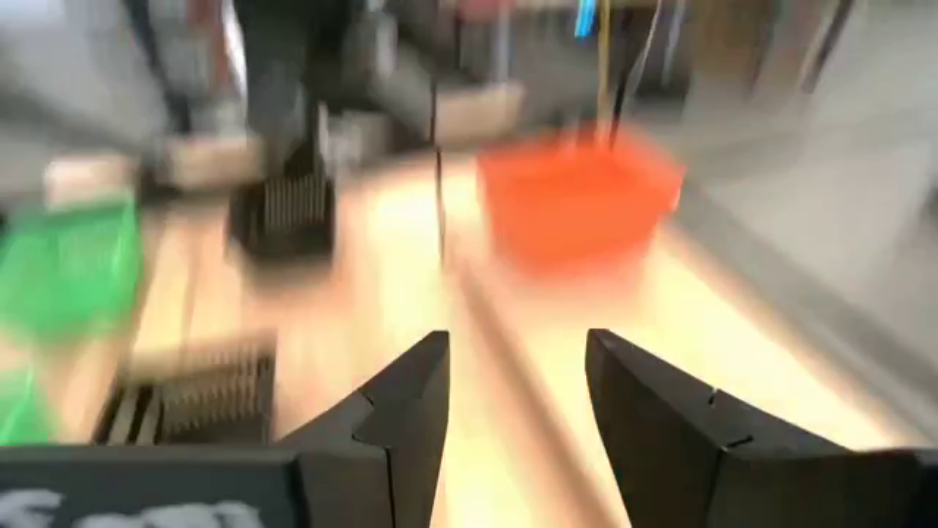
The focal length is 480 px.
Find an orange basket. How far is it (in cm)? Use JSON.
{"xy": [543, 184], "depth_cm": 45.8}
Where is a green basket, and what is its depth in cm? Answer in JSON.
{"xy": [69, 251], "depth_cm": 52.0}
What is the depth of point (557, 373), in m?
0.340
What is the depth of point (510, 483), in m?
0.324
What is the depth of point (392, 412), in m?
0.067
